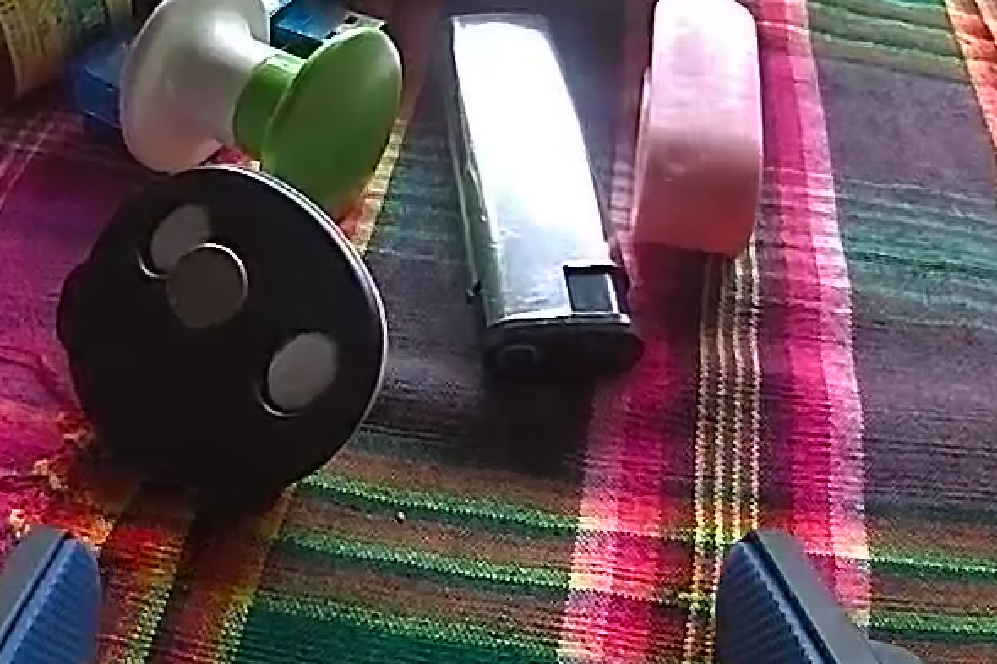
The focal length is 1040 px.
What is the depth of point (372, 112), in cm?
15.3
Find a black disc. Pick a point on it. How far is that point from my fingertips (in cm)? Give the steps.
Where the fingertips would meet: at (407, 565), depth ~ 12.9 cm
Black disc: at (222, 323), depth ~ 12.7 cm
Ahead = object depth - fingertip depth = 12.7 - 12.9 = -0.2 cm
Right of the fingertips ~ -2.3 cm
Down from the fingertips ~ -3.1 cm
Straight-line distance = sqrt(ahead**2 + right**2 + down**2) = sqrt((-0.2)**2 + (-2.3)**2 + (-3.1)**2) = 3.9 cm
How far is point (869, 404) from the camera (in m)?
0.137
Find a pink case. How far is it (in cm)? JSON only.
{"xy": [702, 102], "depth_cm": 14.9}
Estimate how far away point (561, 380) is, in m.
0.143
